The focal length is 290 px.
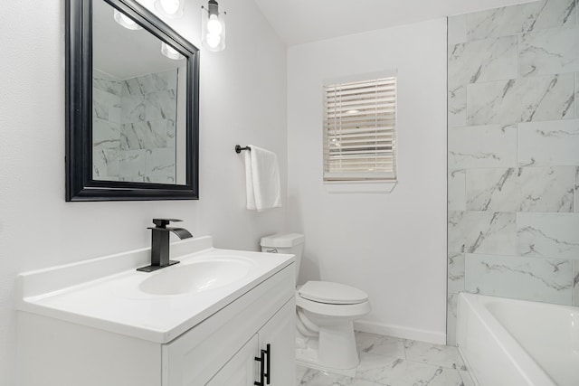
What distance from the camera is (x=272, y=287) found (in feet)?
3.49

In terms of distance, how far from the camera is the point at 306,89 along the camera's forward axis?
2.46 meters

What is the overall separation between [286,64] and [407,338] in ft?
7.95

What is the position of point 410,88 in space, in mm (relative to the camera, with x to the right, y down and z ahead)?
(916, -796, 2172)

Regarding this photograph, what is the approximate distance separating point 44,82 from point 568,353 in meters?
2.71

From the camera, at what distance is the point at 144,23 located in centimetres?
110

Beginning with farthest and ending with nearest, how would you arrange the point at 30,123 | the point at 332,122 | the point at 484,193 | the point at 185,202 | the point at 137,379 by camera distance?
the point at 332,122, the point at 484,193, the point at 185,202, the point at 30,123, the point at 137,379

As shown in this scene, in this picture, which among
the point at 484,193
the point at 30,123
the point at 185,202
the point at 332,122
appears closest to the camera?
the point at 30,123

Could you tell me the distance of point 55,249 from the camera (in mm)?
824

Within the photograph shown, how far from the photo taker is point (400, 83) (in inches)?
86.6

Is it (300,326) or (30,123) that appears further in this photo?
(300,326)

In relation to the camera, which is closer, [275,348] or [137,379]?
[137,379]

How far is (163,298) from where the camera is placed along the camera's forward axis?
74cm

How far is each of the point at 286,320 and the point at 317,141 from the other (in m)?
1.59

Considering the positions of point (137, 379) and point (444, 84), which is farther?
point (444, 84)

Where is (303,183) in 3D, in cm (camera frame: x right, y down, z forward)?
(12, -8, 247)

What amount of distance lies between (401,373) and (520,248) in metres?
1.15

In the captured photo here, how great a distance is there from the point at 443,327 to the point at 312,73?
7.31 ft

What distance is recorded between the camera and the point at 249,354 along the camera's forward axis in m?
0.91

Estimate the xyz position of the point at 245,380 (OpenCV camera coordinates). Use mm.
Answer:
(-138, 588, 899)

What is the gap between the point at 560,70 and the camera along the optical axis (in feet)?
6.06

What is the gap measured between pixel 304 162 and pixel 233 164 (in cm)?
90

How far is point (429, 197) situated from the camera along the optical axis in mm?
2119
